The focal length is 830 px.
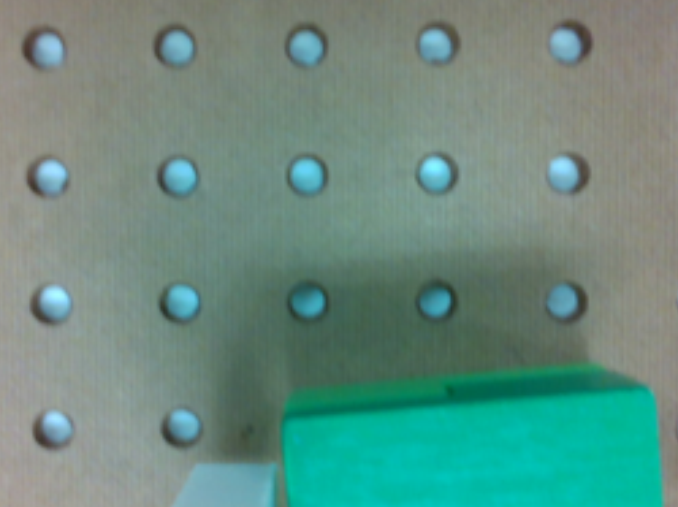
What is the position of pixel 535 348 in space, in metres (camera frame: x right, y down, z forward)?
(0.038, 0.018, 0.162)

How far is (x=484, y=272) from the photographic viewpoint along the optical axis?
0.530ft

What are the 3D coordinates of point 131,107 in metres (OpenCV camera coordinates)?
(-0.040, -0.028, 0.160)

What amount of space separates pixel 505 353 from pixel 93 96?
0.094m

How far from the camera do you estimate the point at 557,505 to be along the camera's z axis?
5.19 inches

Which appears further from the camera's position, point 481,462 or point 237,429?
point 237,429

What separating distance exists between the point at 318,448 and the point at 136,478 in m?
0.049

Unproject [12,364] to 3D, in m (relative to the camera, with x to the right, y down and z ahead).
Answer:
(-0.063, 0.022, 0.161)

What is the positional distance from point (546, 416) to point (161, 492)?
77mm

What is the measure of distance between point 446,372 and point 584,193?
0.043 meters

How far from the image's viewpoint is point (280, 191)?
0.527ft

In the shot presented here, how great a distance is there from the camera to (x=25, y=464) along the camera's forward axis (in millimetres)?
161

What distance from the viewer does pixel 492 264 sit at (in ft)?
0.530

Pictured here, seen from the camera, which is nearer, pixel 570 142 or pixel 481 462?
pixel 481 462

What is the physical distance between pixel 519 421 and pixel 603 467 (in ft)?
0.049

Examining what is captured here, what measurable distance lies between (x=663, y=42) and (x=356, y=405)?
0.297ft

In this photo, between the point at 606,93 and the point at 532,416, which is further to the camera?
the point at 606,93

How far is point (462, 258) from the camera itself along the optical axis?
0.162m

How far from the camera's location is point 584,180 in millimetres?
162

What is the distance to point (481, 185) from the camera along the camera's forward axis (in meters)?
0.161

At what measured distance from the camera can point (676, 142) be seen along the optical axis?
0.162 meters
